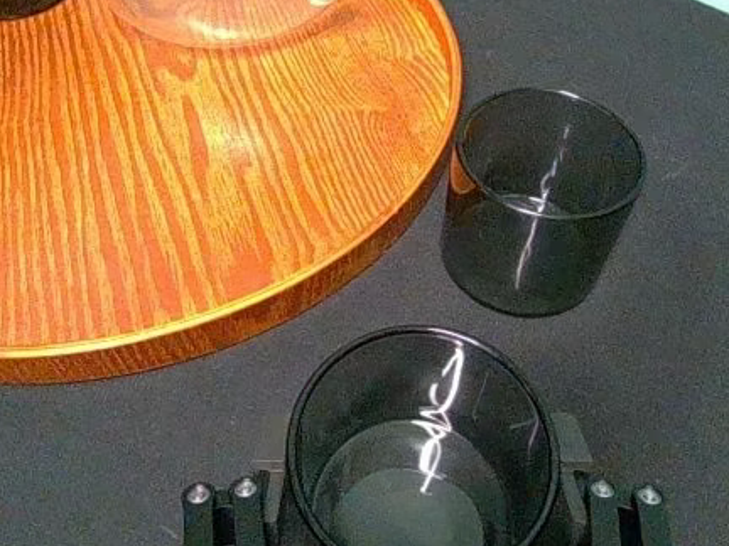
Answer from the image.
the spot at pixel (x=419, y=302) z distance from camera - 254 millimetres
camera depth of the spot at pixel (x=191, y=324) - 225 millimetres
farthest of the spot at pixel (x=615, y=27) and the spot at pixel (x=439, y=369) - The spot at pixel (x=615, y=27)
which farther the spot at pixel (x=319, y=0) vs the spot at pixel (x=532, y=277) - The spot at pixel (x=319, y=0)
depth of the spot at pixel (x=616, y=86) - 333 millimetres
